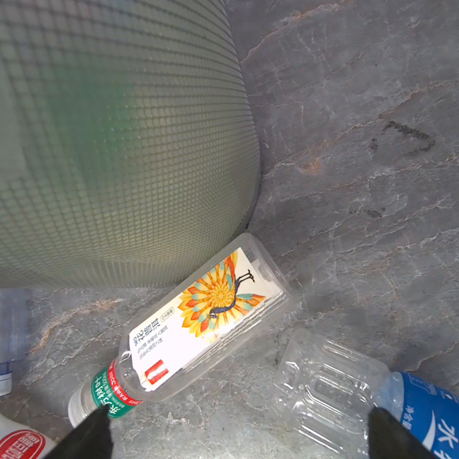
1. If someone accidentally deleted half the image and the blue-label bottle seen at (429, 422) survived, which half went, right or left?
Left.
2. If a tool sweeps the blue-label bottle seen at (429, 422) rightward in the camera image, does the blue-label bottle seen at (429, 422) get closer to the peacock-label bottle seen at (204, 320)?
No.
